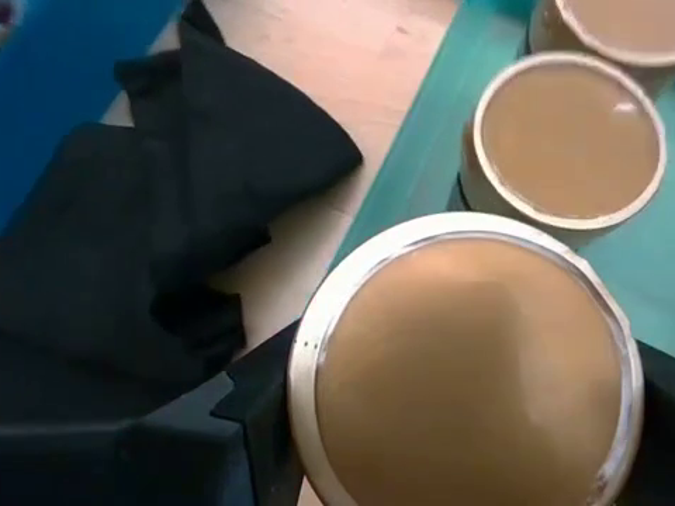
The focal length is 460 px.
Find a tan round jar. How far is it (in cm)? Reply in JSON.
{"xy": [466, 373], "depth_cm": 6.9}
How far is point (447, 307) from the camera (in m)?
0.071
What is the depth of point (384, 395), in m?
0.069
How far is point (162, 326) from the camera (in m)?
0.158
